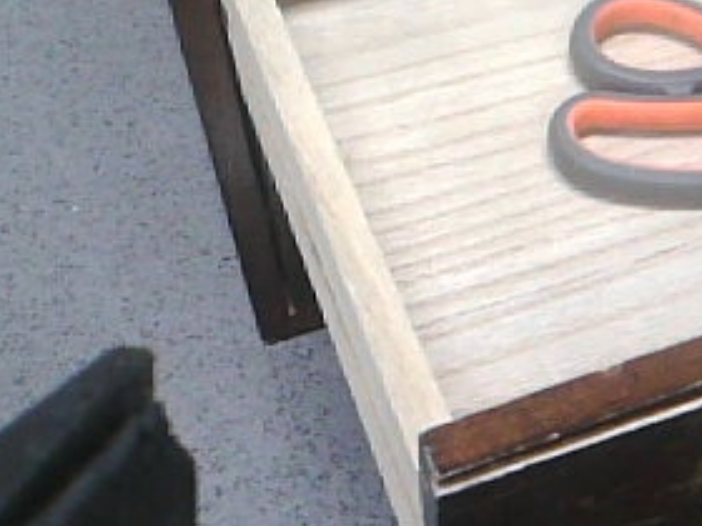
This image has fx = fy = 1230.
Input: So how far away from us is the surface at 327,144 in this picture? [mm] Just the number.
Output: 271
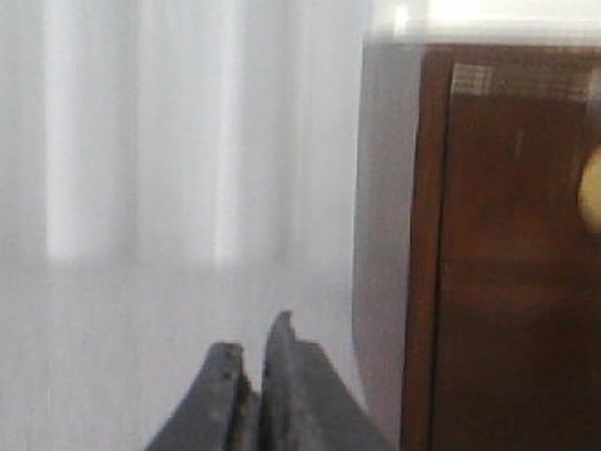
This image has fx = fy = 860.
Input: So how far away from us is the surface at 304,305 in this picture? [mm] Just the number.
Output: 710
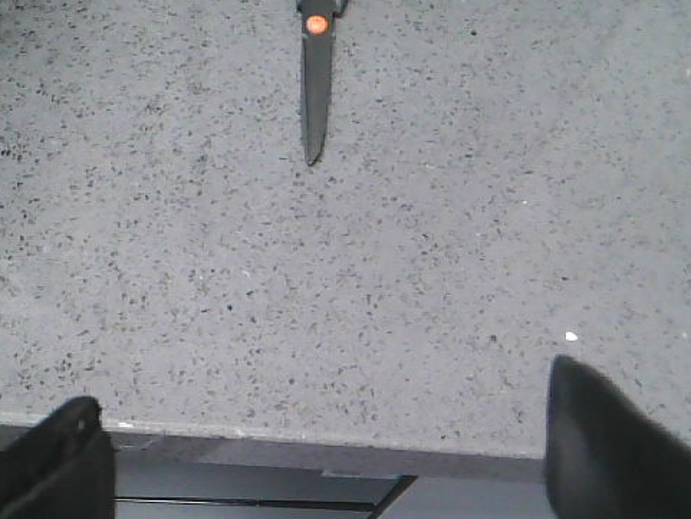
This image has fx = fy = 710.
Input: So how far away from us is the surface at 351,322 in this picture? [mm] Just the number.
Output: 274
